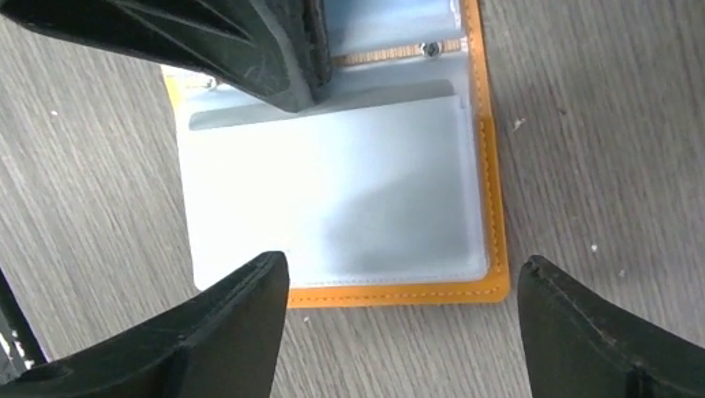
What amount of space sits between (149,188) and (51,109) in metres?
0.04

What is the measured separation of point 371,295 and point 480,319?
0.04m

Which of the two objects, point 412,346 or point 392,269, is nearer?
point 392,269

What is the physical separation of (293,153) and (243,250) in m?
0.04

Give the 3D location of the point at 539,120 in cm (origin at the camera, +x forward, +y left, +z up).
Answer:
(16.7, -5.5, 2.3)

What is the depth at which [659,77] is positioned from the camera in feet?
0.50

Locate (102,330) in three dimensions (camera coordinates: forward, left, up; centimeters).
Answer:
(24.6, 9.9, -5.3)

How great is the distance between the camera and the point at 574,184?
169mm

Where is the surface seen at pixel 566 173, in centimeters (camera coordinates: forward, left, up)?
(16.9, -6.3, 0.7)

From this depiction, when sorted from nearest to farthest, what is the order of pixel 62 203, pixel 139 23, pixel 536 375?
pixel 536 375
pixel 139 23
pixel 62 203

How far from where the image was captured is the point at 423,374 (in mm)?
205

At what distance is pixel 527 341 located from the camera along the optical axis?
0.442ft

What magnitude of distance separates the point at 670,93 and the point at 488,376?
108 millimetres

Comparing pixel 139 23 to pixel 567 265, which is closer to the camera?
pixel 139 23

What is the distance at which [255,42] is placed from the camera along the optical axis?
14.2 cm

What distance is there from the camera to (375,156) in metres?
0.17

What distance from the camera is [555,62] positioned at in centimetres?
16.0

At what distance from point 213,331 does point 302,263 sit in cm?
8.6

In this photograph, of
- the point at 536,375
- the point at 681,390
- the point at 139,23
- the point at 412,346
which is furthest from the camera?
the point at 412,346

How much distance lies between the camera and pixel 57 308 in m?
0.25

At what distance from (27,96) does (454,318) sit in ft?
0.56

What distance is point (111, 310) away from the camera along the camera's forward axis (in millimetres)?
241

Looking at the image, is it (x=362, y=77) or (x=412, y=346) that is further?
(x=412, y=346)
